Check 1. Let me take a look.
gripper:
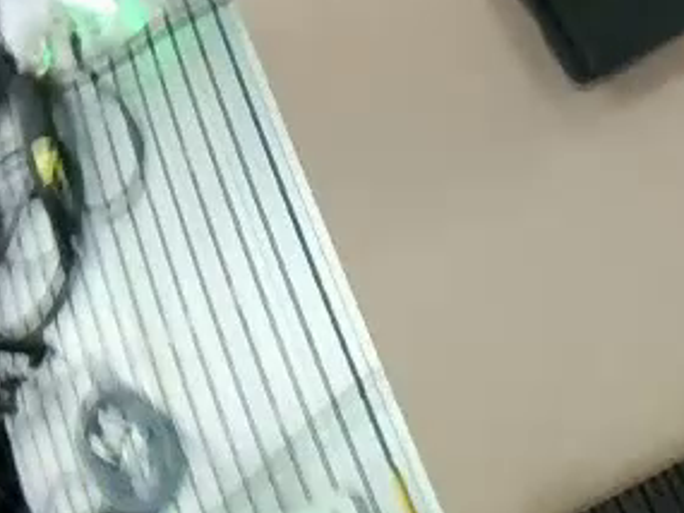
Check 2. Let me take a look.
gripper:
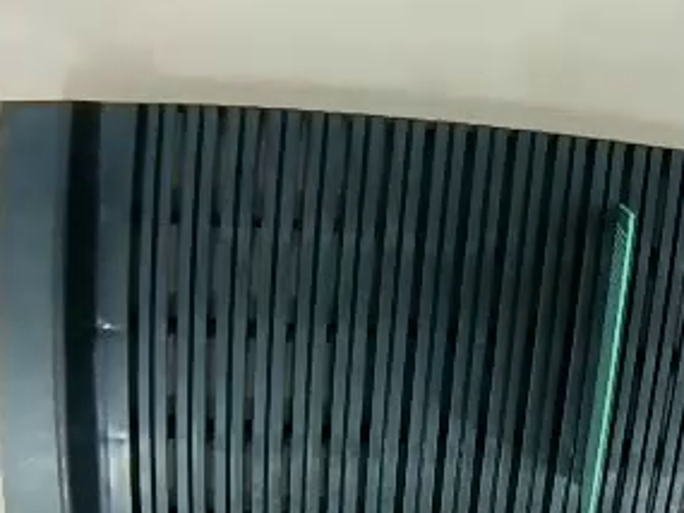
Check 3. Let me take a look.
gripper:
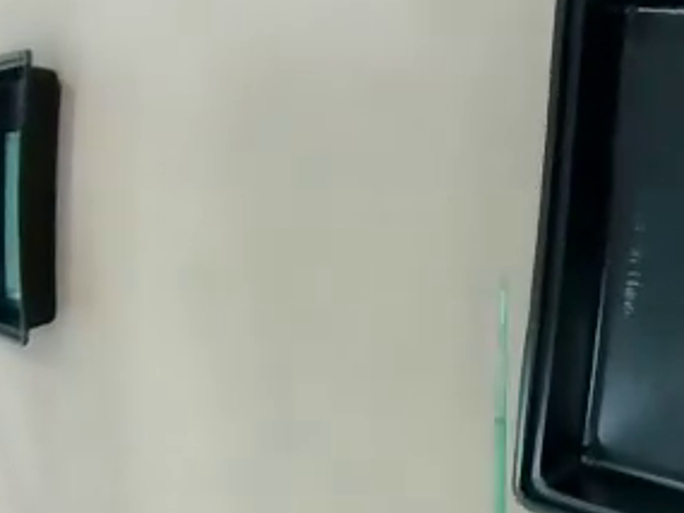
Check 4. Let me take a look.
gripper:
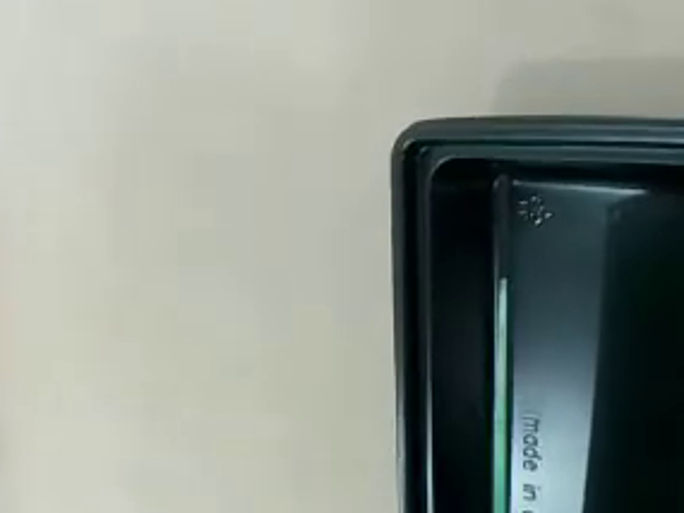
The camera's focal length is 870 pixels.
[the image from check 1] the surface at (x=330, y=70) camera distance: 63.3 cm
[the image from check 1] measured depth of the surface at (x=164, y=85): 91.6 cm
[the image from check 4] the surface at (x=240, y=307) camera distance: 30.0 cm
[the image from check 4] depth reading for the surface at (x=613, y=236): 20.1 cm
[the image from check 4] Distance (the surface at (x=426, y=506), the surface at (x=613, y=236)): 8.5 cm
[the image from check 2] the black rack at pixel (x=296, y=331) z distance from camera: 33.6 cm
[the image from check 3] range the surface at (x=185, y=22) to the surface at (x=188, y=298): 14.9 cm
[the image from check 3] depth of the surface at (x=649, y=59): 27.4 cm
